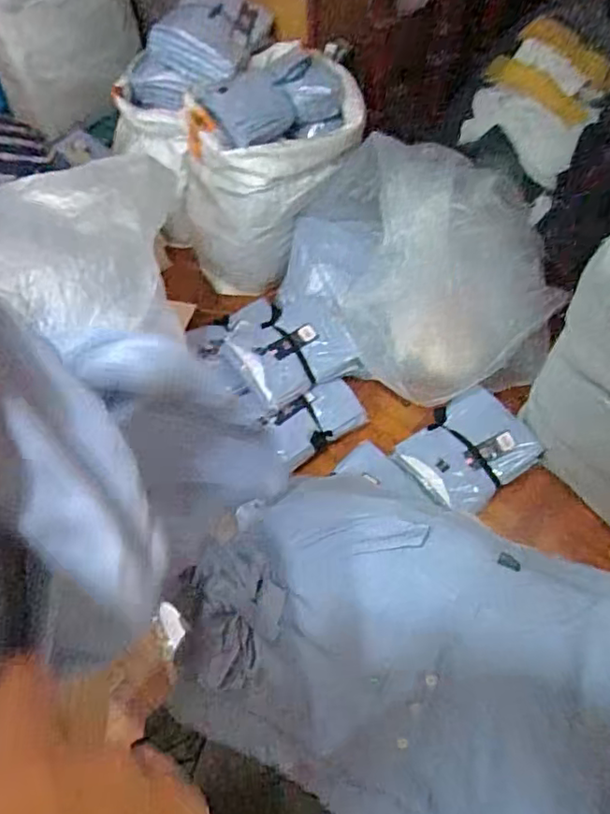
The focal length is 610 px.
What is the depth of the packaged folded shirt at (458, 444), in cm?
132.9
